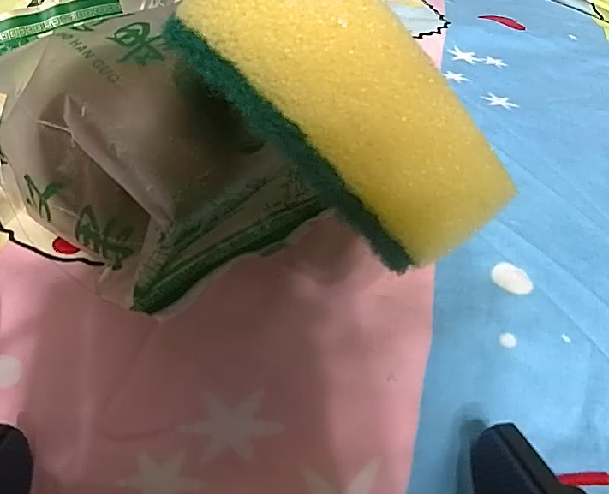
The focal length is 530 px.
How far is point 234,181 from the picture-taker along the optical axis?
0.106 m

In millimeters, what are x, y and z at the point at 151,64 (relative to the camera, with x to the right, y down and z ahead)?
(-34, -41, 110)

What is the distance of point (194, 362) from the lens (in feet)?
0.389

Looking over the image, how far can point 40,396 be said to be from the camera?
11.0cm

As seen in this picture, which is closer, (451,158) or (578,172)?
(451,158)

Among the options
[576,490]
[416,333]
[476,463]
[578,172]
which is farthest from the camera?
[578,172]

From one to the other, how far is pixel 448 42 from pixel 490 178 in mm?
185

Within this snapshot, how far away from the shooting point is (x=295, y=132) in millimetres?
81

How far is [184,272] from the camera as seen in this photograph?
0.102 metres

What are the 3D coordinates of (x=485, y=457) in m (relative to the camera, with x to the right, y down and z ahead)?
(0.039, 0.043, 0.099)

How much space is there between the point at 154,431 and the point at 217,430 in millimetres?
14

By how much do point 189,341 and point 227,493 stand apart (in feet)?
0.126

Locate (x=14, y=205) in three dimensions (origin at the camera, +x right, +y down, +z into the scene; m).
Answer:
(-0.091, -0.015, 0.148)

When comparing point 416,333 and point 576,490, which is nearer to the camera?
point 576,490

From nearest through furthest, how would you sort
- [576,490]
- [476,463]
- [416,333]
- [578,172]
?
[576,490]
[476,463]
[416,333]
[578,172]

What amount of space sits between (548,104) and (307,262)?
0.493 ft

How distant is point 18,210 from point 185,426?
0.091m

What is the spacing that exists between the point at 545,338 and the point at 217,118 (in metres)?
0.099

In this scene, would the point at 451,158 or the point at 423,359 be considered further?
the point at 423,359

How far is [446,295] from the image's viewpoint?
136mm

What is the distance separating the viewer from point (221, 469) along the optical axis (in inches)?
4.00

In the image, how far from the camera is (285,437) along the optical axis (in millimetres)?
108

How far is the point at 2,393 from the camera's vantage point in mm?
110
